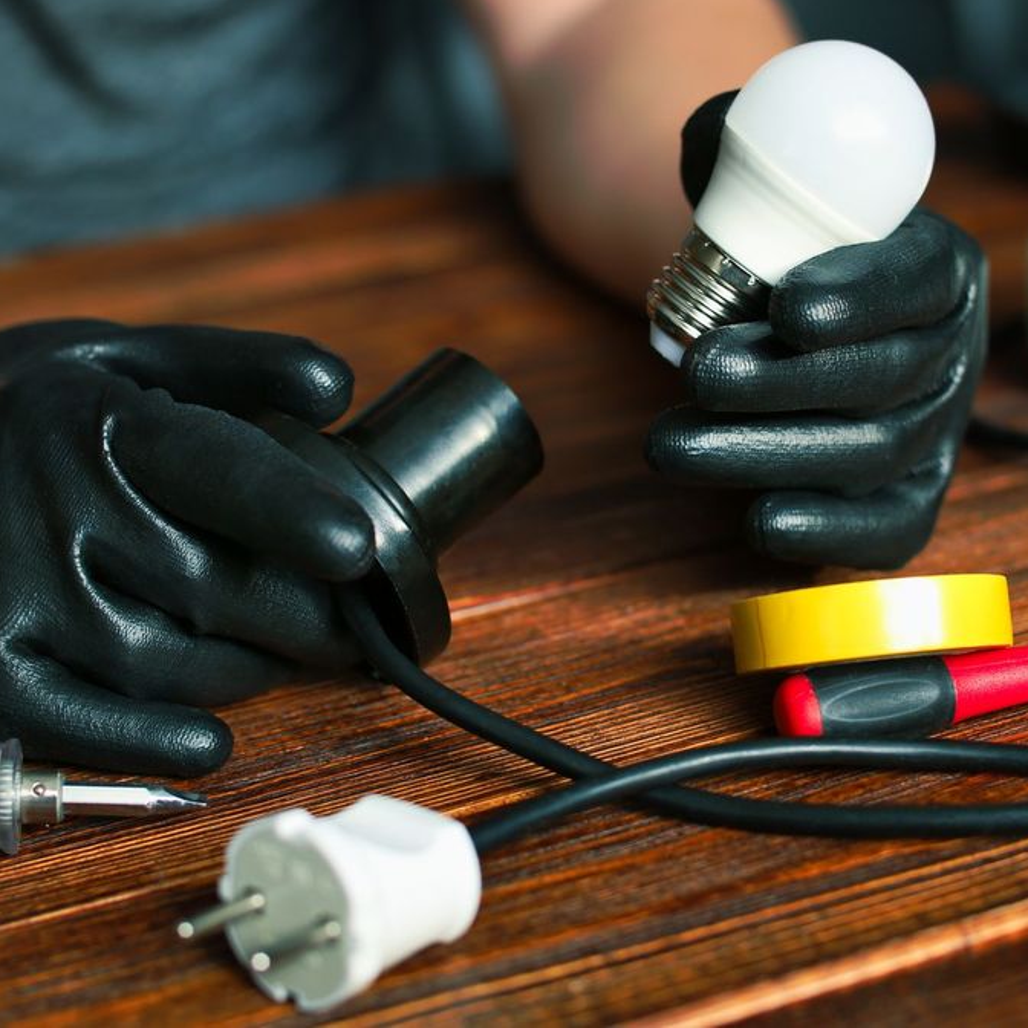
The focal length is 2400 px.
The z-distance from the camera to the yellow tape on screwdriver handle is 19.0 in.
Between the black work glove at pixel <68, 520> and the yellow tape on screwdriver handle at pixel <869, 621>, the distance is 6.7 in.
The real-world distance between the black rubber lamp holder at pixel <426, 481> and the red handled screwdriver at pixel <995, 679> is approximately 5.0 in.
